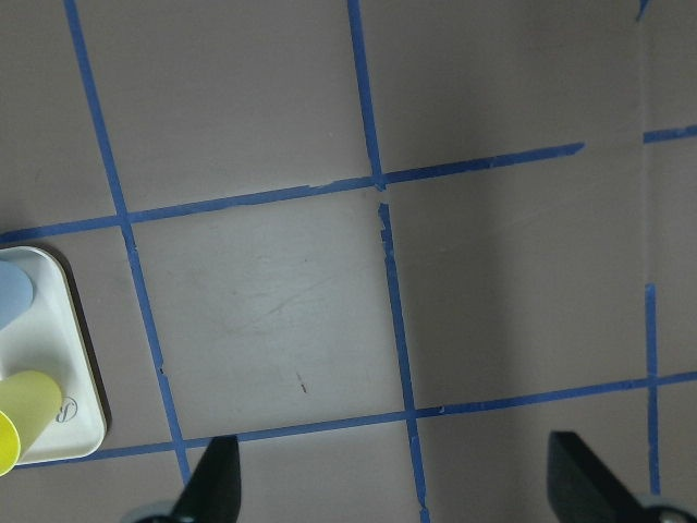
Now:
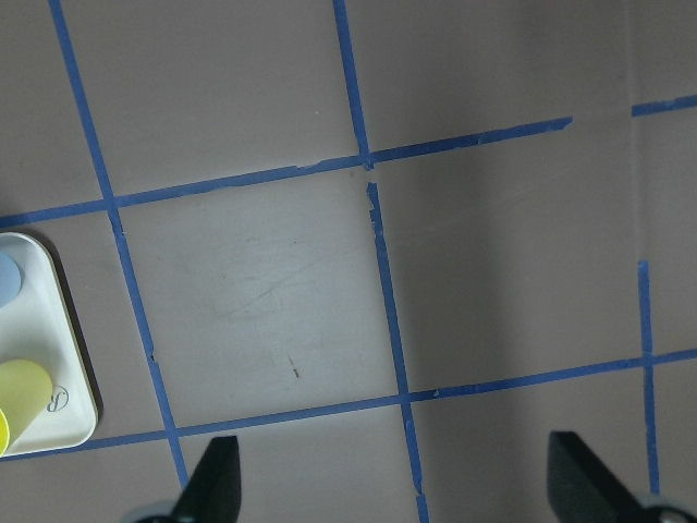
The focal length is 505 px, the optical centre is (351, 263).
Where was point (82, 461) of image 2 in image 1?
[90, 470]
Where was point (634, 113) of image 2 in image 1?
[645, 140]
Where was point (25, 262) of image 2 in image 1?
[38, 275]
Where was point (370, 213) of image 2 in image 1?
[381, 232]
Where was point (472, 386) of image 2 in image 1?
[477, 404]
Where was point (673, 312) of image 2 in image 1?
[678, 335]
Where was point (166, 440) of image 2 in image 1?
[173, 452]
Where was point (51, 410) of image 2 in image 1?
[60, 420]
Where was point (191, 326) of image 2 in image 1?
[201, 340]
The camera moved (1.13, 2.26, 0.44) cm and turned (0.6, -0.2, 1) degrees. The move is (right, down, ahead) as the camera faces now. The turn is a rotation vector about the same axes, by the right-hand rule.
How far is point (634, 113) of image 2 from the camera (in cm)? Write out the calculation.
Match in image 1: (645, 140)
Lens distortion: small
Without the rotation = (645, 140) rotated by (-0.6, 0.2, -1) degrees = (644, 140)
Parallax in y = 140 - 113 = 27 px
Pixels from centre = 140 - 263 = -123 px
Depth = (focal length · move down - pixels from centre · move ahead) / parallax = (505 · 2.26 - (-123) · 0.44) / 27 = (1141.3 - (-54.12)) / 27 = 1195.42 / 27 = 44.3 cm
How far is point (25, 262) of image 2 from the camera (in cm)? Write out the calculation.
Match in image 1: (38, 275)
Lens distortion: small
Without the rotation = (38, 275) rotated by (-0.6, 0.2, -1) degrees = (41, 286)
Parallax in y = 286 - 262 = 24 px
Pixels from centre = 286 - 263 = 23 px
Depth = (focal length · move down - pixels from centre · move ahead) / parallax = (505 · 2.26 - 23 · 0.44) / 24 = (1141.3 - 10.12) / 24 = 1131.18 / 24 = 47.1 cm
